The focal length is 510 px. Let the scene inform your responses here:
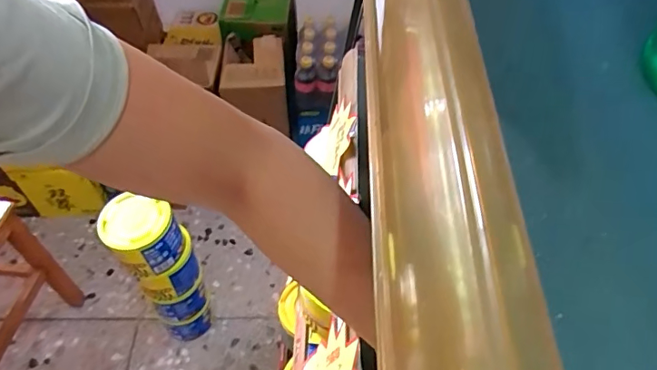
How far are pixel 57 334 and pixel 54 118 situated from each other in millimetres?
1248

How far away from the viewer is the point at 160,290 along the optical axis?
1.073 metres

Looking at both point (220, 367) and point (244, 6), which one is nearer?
point (220, 367)

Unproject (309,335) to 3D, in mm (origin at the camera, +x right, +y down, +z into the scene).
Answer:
(-24, 192, 656)

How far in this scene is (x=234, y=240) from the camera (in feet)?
4.698

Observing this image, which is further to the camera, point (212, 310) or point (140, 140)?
point (212, 310)

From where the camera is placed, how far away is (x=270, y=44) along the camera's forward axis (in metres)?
1.495

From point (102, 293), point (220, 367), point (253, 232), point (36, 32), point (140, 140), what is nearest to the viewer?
point (36, 32)

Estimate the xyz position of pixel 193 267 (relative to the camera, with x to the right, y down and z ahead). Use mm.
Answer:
(-293, 181, 1113)

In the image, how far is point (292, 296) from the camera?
100.7 centimetres

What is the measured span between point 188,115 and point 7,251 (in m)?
1.357

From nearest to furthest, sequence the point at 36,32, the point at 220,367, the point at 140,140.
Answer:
the point at 36,32 < the point at 140,140 < the point at 220,367

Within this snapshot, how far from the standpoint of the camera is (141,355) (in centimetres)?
126.1

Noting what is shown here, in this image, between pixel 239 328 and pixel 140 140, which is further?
pixel 239 328

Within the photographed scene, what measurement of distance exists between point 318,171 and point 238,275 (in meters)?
1.085

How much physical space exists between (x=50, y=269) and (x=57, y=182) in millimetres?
250

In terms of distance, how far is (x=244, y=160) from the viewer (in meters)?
0.322

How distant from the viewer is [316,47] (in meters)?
1.399

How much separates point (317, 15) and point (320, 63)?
24.6 centimetres

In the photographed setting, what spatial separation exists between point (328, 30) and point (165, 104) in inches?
47.36

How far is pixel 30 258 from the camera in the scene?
1131mm

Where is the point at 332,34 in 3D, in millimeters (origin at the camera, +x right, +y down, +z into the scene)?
(11, -416, 1410)

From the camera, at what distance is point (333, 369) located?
43.0 centimetres
